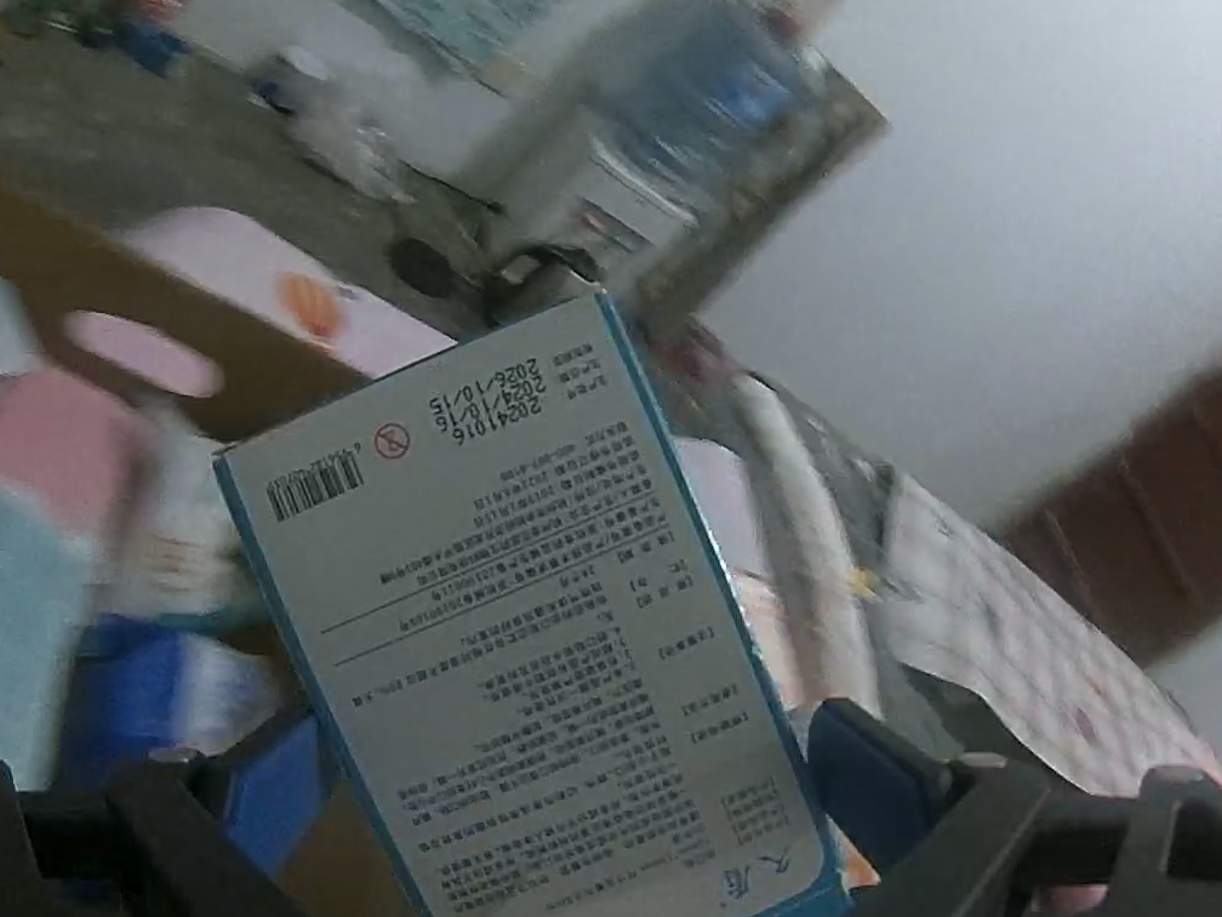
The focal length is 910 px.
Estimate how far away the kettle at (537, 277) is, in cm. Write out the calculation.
Actual size ~ 22.4 cm
Endpoints: (483, 296), (593, 258)
Size in pixels = sqrt((593 - 483)**2 + (296 - 258)**2) = 116 px
Depth = focal length * actual size / size in pixels = 910 * 22.4 / 116 = 175.7 cm
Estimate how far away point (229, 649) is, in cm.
37.2
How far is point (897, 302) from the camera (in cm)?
222.6
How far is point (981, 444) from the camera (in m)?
2.67
